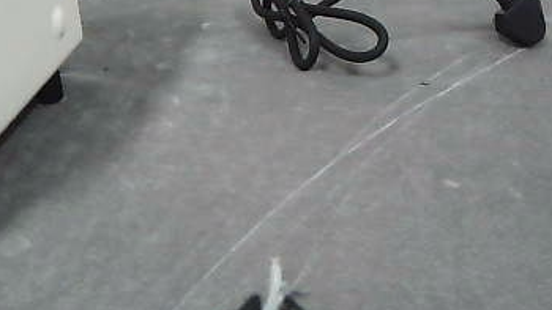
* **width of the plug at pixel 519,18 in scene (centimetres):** 3
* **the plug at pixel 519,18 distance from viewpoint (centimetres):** 52
